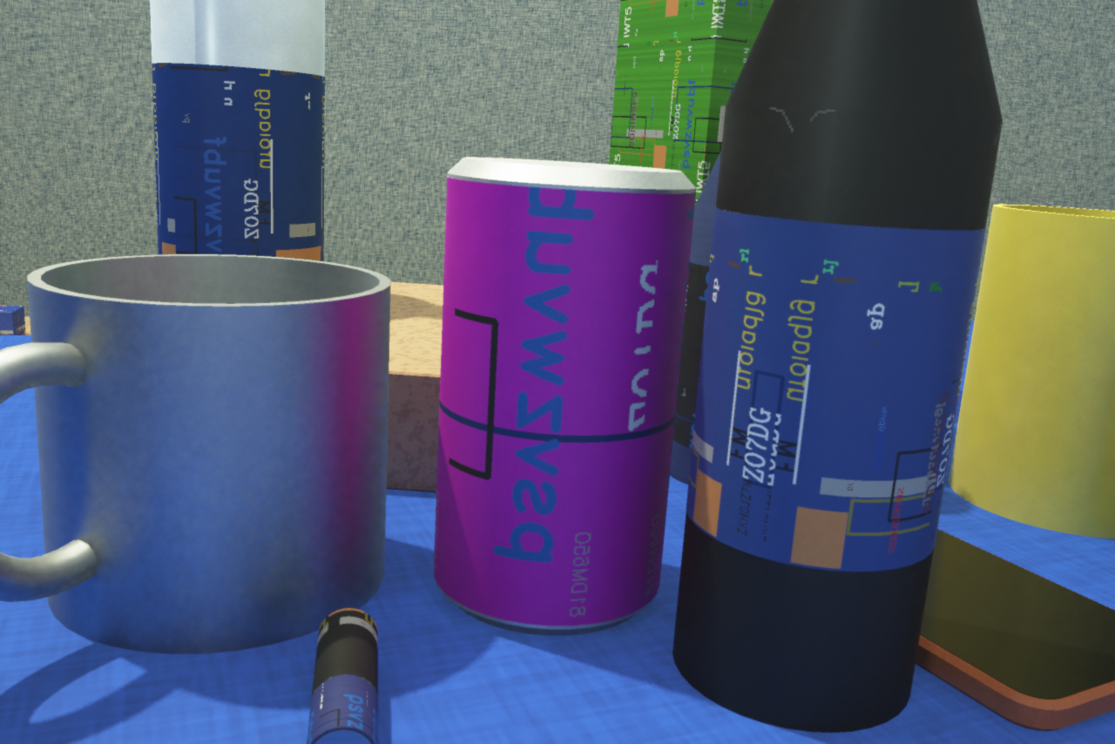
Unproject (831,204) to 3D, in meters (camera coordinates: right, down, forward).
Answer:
(0.056, -0.034, 0.199)

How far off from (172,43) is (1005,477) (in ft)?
1.256

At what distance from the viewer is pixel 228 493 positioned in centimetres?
23.4

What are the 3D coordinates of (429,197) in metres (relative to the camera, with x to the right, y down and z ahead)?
(-0.428, -0.581, 3.265)

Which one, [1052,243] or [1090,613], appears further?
[1052,243]

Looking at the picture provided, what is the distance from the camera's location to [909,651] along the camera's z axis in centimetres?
23.1

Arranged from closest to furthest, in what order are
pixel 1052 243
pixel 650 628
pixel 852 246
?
pixel 852 246
pixel 650 628
pixel 1052 243

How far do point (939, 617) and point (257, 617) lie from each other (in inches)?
7.10

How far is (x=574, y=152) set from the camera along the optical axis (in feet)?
10.607

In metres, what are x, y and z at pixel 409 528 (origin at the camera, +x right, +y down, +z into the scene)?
(-0.049, 0.052, 0.325)

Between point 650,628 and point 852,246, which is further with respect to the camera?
point 650,628

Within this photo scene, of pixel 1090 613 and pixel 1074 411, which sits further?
pixel 1074 411

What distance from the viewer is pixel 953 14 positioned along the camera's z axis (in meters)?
0.198

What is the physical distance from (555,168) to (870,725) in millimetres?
149

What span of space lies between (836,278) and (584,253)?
6.1 cm

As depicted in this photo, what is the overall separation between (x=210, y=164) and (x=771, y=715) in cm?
33.1

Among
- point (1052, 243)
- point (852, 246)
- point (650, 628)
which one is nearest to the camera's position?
point (852, 246)

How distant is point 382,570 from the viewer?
0.936 ft

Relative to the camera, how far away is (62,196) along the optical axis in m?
3.259

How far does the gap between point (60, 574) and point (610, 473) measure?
133 mm

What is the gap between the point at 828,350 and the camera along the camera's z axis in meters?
0.205

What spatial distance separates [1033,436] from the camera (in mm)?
359

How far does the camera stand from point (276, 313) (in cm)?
22.9
